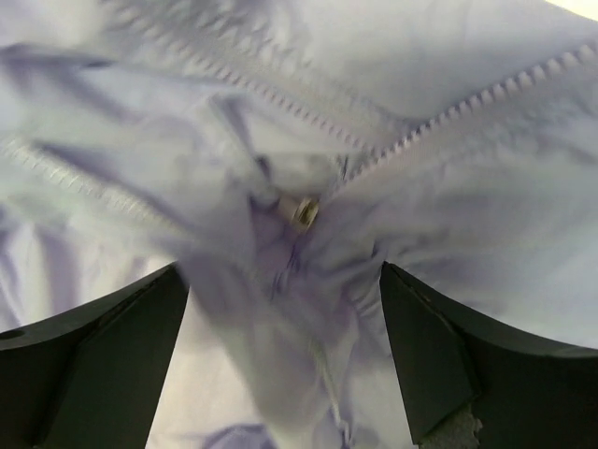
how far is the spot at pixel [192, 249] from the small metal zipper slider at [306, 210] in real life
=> approx. 49 millimeters
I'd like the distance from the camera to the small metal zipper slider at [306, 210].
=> approx. 148 millimeters
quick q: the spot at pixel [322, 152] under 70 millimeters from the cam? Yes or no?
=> no
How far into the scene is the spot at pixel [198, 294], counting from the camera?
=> approx. 159 millimeters
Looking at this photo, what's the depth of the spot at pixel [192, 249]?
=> approx. 150 millimeters
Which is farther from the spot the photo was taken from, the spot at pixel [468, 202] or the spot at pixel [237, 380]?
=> the spot at pixel [237, 380]
